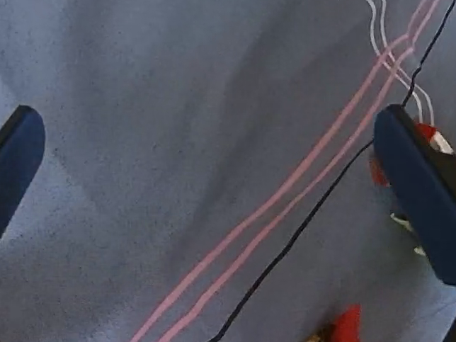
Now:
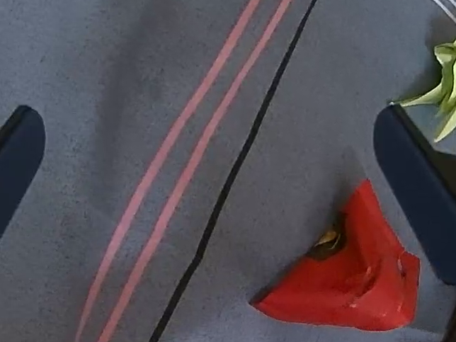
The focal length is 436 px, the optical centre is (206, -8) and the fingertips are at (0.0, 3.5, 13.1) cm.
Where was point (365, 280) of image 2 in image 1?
out of view
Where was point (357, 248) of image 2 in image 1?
out of view
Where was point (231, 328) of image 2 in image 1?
out of view
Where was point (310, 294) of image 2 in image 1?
out of view
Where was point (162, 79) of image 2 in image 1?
[240, 189]
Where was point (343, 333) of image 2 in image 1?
out of view
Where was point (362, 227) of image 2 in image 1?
[345, 340]
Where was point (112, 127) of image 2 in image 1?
[196, 221]
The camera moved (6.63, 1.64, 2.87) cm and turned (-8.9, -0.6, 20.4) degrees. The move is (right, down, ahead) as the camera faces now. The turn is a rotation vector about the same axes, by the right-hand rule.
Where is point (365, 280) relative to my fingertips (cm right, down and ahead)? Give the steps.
Match in image 1: out of view, so can't triangulate
Depth by eye ≈ 15.1 cm
Right of the camera ≈ 6.9 cm
Down from the camera ≈ 12.6 cm
Offset = (right, down, depth) − fingertips = (6.9, 12.6, 15.1) − (0.0, 3.5, 13.1) = (6.9, 9.1, 2.0) cm
Is that point where the fingertips would close? no
